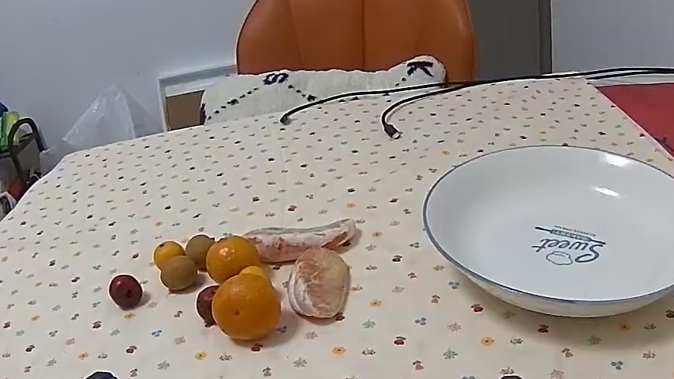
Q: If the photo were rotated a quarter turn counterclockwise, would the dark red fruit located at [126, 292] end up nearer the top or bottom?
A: Bottom.
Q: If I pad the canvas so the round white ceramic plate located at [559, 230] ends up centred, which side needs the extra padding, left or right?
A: Right.
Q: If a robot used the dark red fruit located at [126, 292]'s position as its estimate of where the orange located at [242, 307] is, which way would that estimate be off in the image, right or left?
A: Left.
